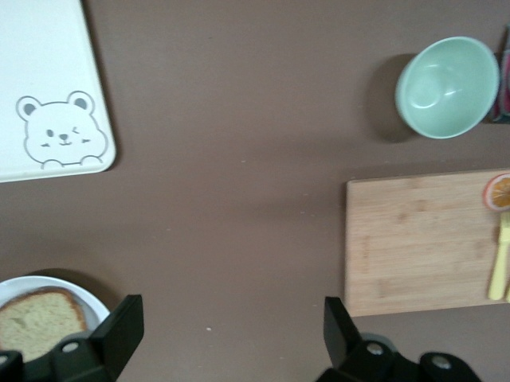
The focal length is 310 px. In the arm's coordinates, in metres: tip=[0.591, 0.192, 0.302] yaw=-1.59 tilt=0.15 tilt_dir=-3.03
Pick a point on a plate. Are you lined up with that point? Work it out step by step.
Plate: pixel (96, 312)
Spot straight below the gripper: (243, 177)
Offset right in the image ≈ -0.238 m
Offset up in the image ≈ -0.211 m
Image right, in the arm's axes = (cos(yaw), sin(yaw)) = (cos(-1.59), sin(-1.59)) = (-0.019, -1.000)
Image up, in the arm's axes = (-sin(yaw), cos(yaw)) = (1.000, -0.019)
Move = offset right · image right + offset up · image up = -0.238 · (-0.019, -1.000) + (-0.211) · (1.000, -0.019) = (-0.206, 0.242) m
Goal = tip + move = (0.591, 0.192) + (-0.206, 0.242) = (0.385, 0.434) m
Length of the move = √((-0.206)² + 0.242²) = 0.318 m
Lined up (within 0.02 m)? 0.318 ≥ 0.02, so no
